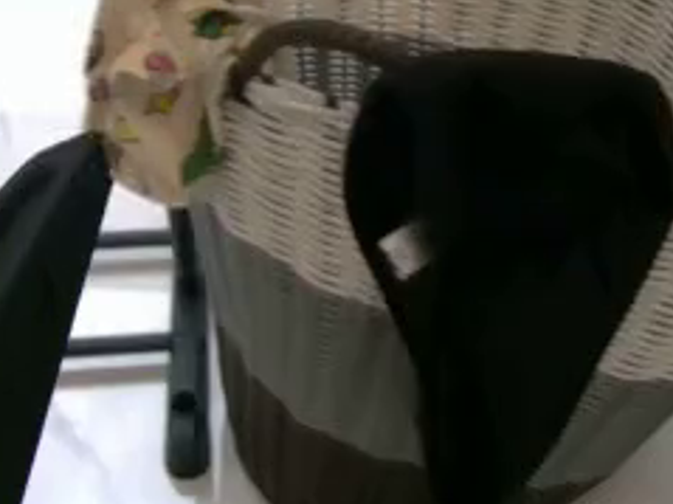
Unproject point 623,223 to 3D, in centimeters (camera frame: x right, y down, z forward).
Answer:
(13.9, -1.4, 43.1)

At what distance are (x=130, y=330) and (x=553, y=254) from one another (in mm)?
622

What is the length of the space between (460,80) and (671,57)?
37.0 centimetres

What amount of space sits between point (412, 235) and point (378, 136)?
0.169 feet

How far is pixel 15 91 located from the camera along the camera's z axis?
1.11 m

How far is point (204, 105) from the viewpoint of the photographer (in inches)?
19.47

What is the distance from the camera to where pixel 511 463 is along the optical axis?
46.4 cm

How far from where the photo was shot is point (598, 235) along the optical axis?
1.391 feet

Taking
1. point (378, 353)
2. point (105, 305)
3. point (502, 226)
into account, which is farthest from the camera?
point (105, 305)

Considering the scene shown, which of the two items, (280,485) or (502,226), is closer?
(502,226)

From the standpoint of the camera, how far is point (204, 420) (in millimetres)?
877

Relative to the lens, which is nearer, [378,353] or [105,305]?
[378,353]

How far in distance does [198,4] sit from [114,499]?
0.51m

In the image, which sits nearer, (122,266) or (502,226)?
(502,226)

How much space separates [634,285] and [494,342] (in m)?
0.08

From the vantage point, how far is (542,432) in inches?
18.36

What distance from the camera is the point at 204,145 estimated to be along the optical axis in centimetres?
51.4

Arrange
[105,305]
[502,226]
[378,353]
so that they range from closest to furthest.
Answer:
[502,226] → [378,353] → [105,305]

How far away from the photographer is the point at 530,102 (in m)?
0.38

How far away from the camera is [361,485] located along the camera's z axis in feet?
2.32

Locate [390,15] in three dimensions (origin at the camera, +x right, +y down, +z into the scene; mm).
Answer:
(46, -197, 742)

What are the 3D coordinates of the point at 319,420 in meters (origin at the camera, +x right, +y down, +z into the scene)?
(-0.011, 0.120, 0.664)

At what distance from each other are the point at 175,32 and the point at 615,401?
0.36 m
